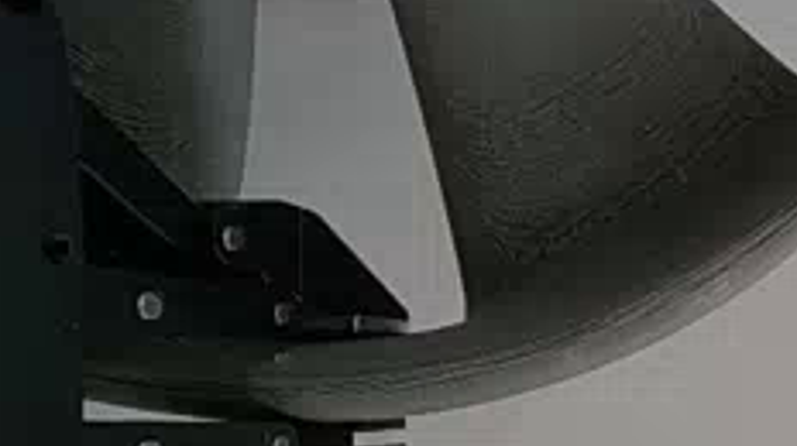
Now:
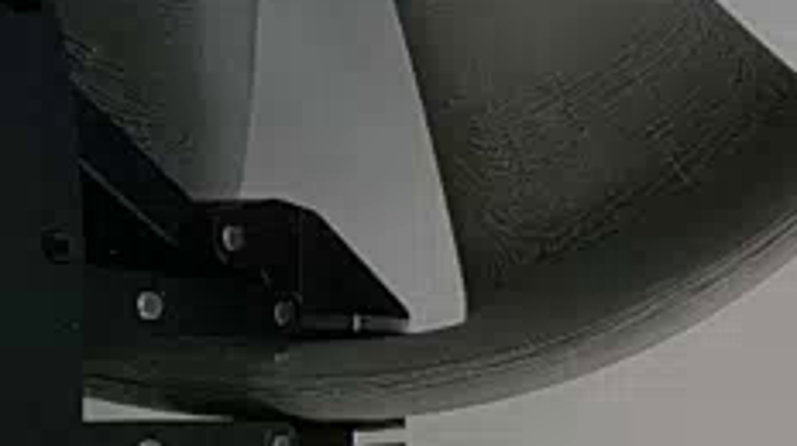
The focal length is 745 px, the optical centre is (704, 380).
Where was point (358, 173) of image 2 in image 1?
[375, 184]
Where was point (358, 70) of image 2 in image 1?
[374, 99]
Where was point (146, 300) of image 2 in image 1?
on the gripper
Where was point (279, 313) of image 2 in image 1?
on the gripper
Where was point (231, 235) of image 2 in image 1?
on the gripper
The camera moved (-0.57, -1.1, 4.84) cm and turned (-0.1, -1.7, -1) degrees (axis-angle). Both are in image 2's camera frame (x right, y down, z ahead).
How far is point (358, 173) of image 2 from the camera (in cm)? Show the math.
Same point in image 1: (375, 184)
Lens distortion: small
With the camera's turn undone = (375, 184) rotated by (0.1, 1.7, 1) degrees = (404, 180)
Parallax in x = 404 - 358 = 46 px
Pixels from centre = 404 - 704 = -300 px
Depth = (focal length * move right - pixels from centre * move ahead) / parallax = (745 * (-0.57) - (-300) * 4.84) / 46 = (-424.65 - (-1452)) / 46 = 1027.35 / 46 = 22.3 cm
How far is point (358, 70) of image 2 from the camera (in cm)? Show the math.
Same point in image 1: (374, 99)
Lens distortion: small
With the camera's turn undone = (374, 99) rotated by (0.1, 1.7, 1) degrees = (405, 96)
Parallax in x = 405 - 358 = 47 px
Pixels from centre = 405 - 704 = -299 px
Depth = (focal length * move right - pixels from centre * move ahead) / parallax = (745 * (-0.57) - (-299) * 4.84) / 47 = (-424.65 - (-1447.16)) / 47 = 1022.51 / 47 = 21.8 cm
